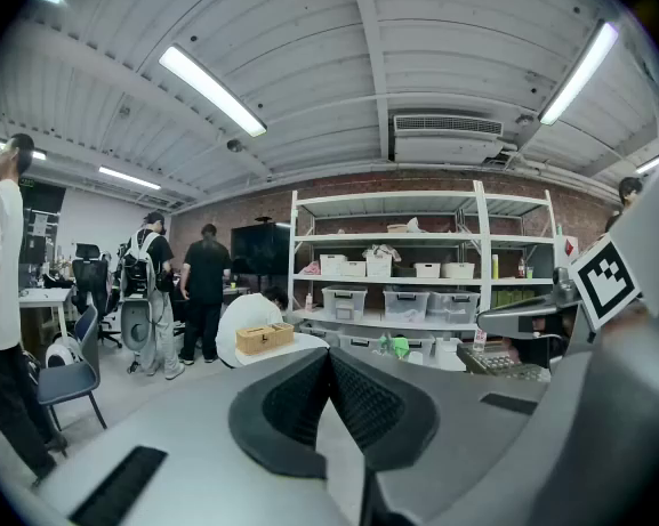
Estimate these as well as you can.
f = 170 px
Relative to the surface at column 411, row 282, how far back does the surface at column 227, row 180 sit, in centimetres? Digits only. 166
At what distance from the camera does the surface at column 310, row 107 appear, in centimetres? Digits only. 150
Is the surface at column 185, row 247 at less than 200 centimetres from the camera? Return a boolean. False
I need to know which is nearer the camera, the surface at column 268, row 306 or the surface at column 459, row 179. surface at column 268, row 306
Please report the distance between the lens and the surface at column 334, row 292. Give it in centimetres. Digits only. 161
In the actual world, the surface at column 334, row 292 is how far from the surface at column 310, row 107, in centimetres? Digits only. 201
